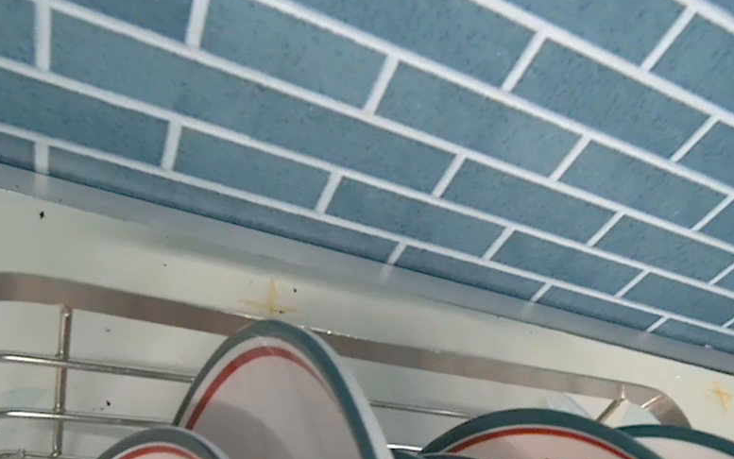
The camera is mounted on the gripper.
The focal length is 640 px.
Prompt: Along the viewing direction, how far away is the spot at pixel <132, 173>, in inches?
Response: 15.7

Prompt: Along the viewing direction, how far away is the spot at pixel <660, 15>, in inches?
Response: 12.9

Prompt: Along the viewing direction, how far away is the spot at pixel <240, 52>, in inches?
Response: 13.5

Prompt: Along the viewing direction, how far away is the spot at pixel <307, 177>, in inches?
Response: 15.8

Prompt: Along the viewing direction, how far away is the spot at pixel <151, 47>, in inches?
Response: 13.5

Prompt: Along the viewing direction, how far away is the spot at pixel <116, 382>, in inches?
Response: 12.5

